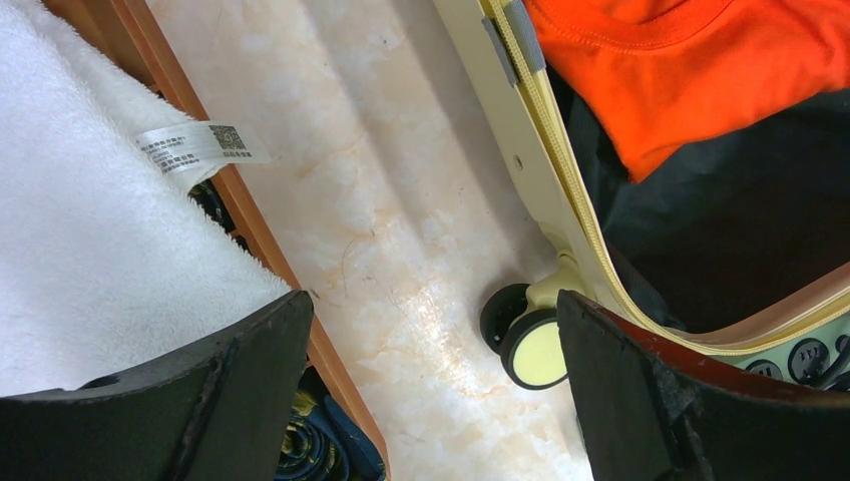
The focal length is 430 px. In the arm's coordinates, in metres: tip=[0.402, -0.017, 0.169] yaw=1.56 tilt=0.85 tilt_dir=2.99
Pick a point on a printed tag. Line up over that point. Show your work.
Printed tag: pixel (195, 145)
Where the gripper would land: (398, 261)
Offset right in the picture ≈ -0.103 m
Offset up in the picture ≈ 0.062 m
Picture right, in the arm's axes = (cos(yaw), sin(yaw)) = (cos(1.56), sin(1.56)) = (0.011, 1.000)
Picture up, in the arm's axes = (-sin(yaw), cos(yaw)) = (-1.000, 0.011)
Move = offset right × picture right + offset up × picture up = -0.103 × (0.011, 1.000) + 0.062 × (-1.000, 0.011) = (-0.063, -0.102) m
New position = tip + move = (0.402, -0.017) + (-0.063, -0.102) = (0.339, -0.119) m
Length of the move = √((-0.063)² + (-0.102)²) = 0.120 m
Lined up already (within 0.02 m)? 0.120 ≥ 0.02, so no
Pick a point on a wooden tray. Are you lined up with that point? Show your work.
Wooden tray: pixel (256, 225)
Where the gripper would land: (398, 261)
Offset right in the picture ≈ -0.085 m
Offset up in the picture ≈ 0.024 m
Picture right, in the arm's axes = (cos(yaw), sin(yaw)) = (cos(1.56), sin(1.56)) = (0.011, 1.000)
Picture up, in the arm's axes = (-sin(yaw), cos(yaw)) = (-1.000, 0.011)
Move = offset right × picture right + offset up × picture up = -0.085 × (0.011, 1.000) + 0.024 × (-1.000, 0.011) = (-0.025, -0.085) m
New position = tip + move = (0.402, -0.017) + (-0.025, -0.085) = (0.377, -0.102) m
Length of the move = √((-0.025)² + (-0.085)²) = 0.089 m
Lined up (within 0.02 m)? 0.089 ≥ 0.02, so no
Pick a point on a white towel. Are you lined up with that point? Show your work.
White towel: pixel (90, 230)
Where the gripper would land: (398, 261)
Offset right in the picture ≈ -0.129 m
Offset up in the picture ≈ 0.022 m
Picture right, in the arm's axes = (cos(yaw), sin(yaw)) = (cos(1.56), sin(1.56)) = (0.011, 1.000)
Picture up, in the arm's axes = (-sin(yaw), cos(yaw)) = (-1.000, 0.011)
Move = offset right × picture right + offset up × picture up = -0.129 × (0.011, 1.000) + 0.022 × (-1.000, 0.011) = (-0.023, -0.129) m
New position = tip + move = (0.402, -0.017) + (-0.023, -0.129) = (0.379, -0.146) m
Length of the move = √((-0.023)² + (-0.129)²) = 0.131 m
Lined up (within 0.02 m)? 0.131 ≥ 0.02, so no
